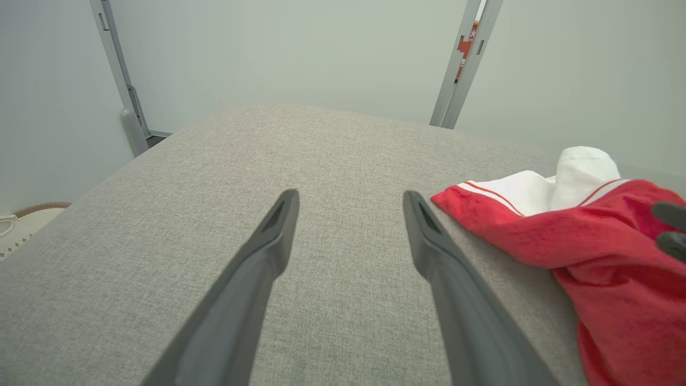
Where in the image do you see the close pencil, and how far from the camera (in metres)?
I can't tell, because I don't see any close pencil.

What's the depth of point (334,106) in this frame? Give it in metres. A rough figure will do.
About 0.79 metres from the camera.

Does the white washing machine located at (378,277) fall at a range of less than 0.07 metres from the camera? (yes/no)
There isn't a white washing machine in this view.

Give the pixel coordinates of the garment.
(584,235)

